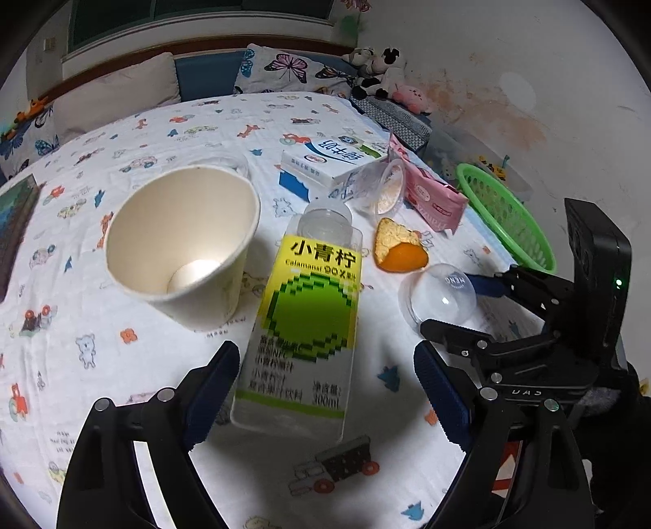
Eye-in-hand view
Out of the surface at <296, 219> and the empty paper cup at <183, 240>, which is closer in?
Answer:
the empty paper cup at <183, 240>
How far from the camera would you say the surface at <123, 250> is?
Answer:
approximately 8.5 centimetres
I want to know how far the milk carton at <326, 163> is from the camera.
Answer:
approximately 20.9 centimetres
